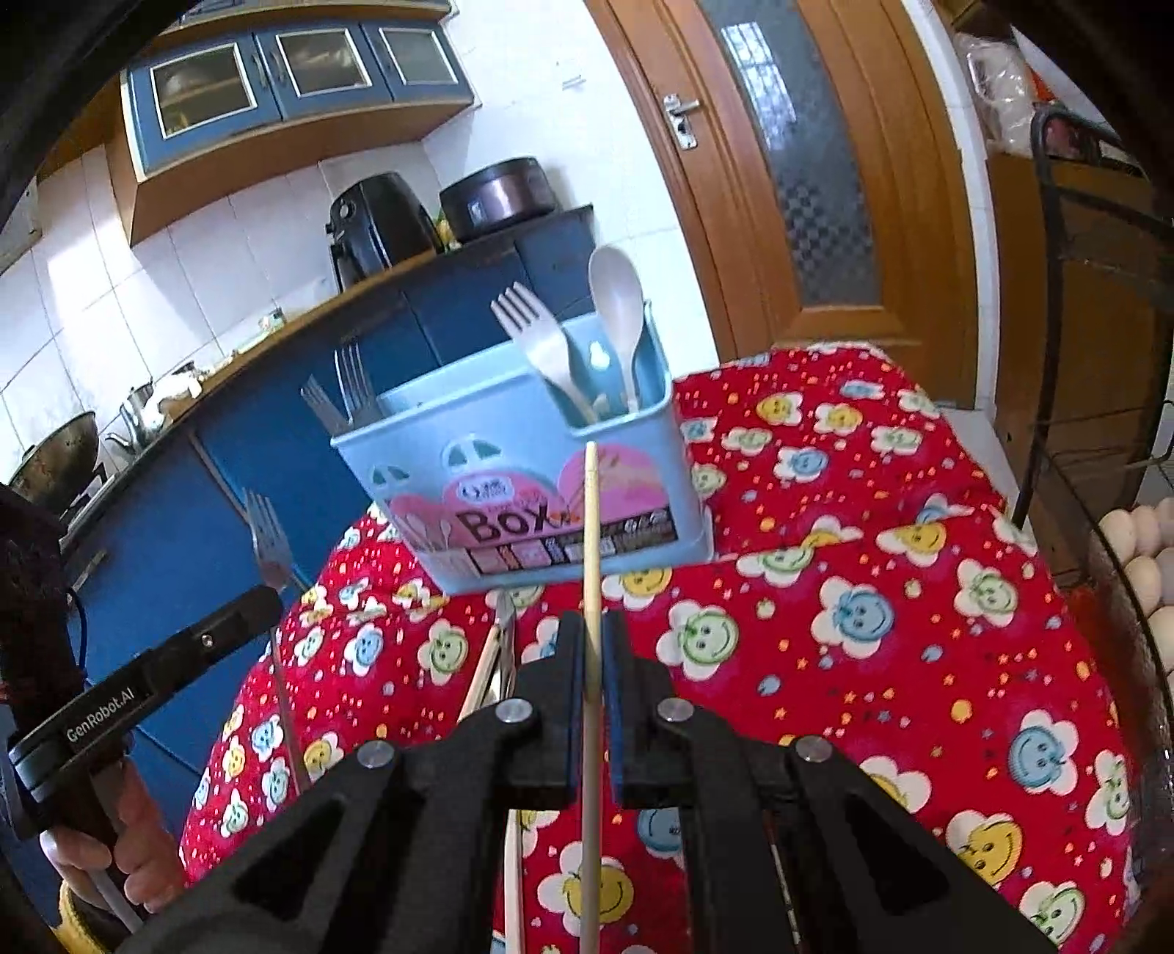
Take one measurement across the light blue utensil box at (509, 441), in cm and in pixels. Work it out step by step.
True size ≈ 14.2 cm
Edge pixels: (484, 351), (549, 583)
Size in the image = √((549 - 484)² + (583 - 351)²) = 241 px
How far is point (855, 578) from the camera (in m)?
0.18
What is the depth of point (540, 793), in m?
0.07
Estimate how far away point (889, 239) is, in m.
0.86
